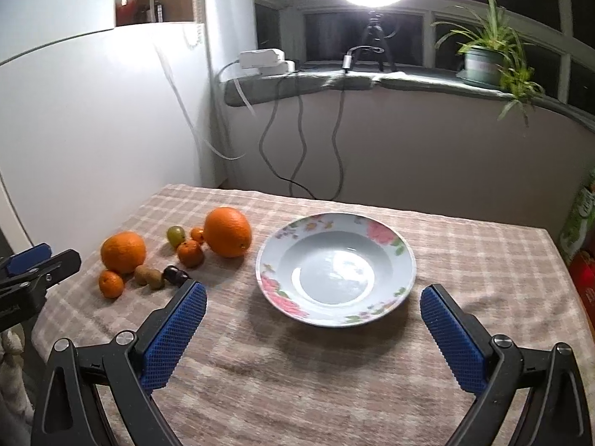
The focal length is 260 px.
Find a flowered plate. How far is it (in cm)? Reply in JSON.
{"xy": [336, 270], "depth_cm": 30.9}
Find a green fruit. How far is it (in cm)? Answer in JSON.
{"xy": [175, 234], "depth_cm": 35.8}
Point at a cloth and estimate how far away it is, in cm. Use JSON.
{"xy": [273, 401], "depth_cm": 18.1}
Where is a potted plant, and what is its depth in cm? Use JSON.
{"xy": [489, 46], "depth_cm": 45.1}
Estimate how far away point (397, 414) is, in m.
0.163
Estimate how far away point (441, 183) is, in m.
0.648
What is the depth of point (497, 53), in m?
0.434
